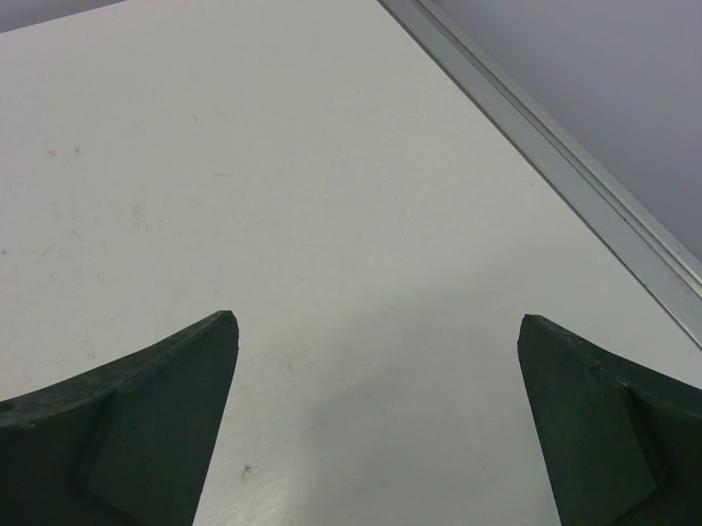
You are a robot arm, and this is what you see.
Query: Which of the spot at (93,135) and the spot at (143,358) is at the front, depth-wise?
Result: The spot at (143,358).
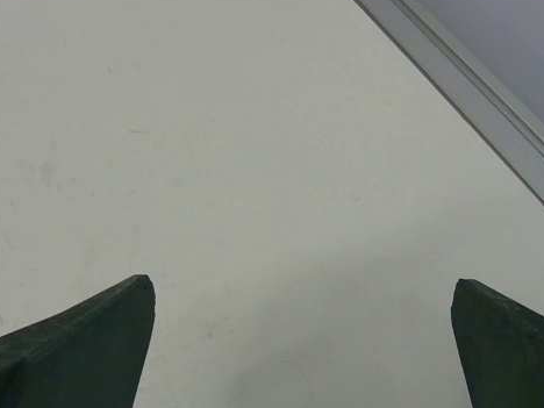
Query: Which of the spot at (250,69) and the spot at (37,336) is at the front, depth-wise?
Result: The spot at (37,336).
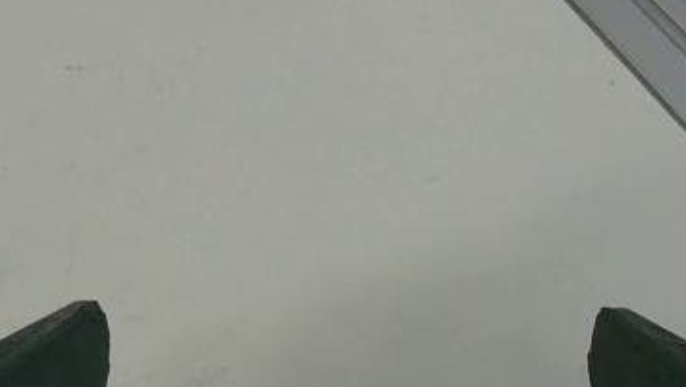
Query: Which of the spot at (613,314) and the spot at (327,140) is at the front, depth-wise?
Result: The spot at (613,314).
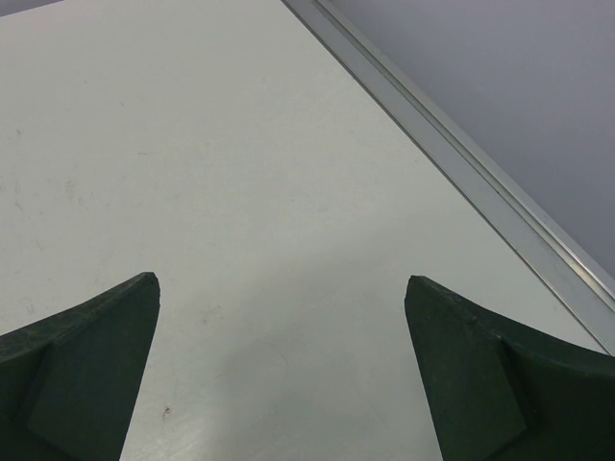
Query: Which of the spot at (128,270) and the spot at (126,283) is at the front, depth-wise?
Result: The spot at (126,283).
